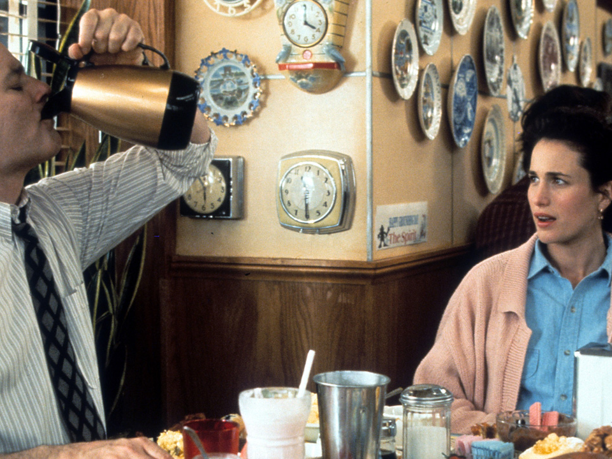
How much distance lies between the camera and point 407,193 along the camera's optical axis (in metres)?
3.26

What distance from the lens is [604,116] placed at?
2316 mm

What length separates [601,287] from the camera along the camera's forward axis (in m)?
2.16

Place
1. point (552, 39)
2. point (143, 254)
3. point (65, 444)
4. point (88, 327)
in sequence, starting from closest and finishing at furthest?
point (65, 444) < point (88, 327) < point (143, 254) < point (552, 39)

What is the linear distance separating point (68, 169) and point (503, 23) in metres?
2.71

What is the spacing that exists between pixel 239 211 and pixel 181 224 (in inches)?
10.6

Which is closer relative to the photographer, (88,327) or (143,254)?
(88,327)

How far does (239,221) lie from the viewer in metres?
3.08

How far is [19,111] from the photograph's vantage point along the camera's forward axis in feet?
5.66

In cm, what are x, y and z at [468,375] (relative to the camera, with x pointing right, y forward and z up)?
(44, 211, -39)

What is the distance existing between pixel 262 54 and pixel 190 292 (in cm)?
99

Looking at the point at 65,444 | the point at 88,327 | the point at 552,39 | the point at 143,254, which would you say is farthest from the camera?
the point at 552,39

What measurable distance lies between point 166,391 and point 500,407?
5.08ft

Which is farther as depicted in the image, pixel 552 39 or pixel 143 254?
pixel 552 39

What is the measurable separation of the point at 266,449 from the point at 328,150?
1.87 meters

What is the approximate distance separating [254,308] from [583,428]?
1.70m

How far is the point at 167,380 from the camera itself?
125 inches

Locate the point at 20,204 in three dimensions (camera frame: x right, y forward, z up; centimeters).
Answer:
(-66, 179, 6)

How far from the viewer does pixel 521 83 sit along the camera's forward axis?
4.81 metres

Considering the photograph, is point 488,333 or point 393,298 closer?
point 488,333

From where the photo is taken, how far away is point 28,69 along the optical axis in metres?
2.83

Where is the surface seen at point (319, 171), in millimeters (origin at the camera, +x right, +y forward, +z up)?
(51, 2899, 217)

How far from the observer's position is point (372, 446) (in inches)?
49.8
